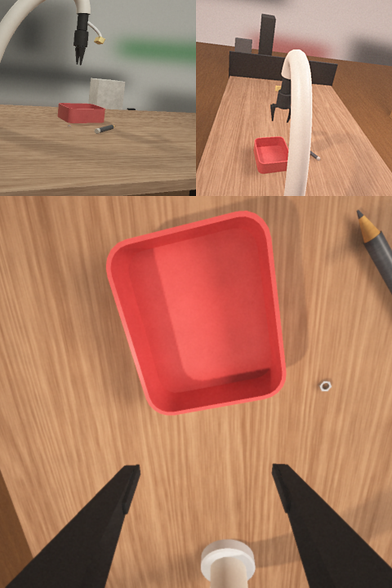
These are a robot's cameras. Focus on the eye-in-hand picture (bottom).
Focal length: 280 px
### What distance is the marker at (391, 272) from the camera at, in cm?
around 28.4cm

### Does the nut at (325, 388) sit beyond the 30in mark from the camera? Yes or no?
no

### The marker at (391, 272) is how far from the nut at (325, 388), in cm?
around 14.2cm

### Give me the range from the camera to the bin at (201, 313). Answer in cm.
around 32.6cm

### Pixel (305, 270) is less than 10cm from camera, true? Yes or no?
no

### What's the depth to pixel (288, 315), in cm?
around 32.3cm

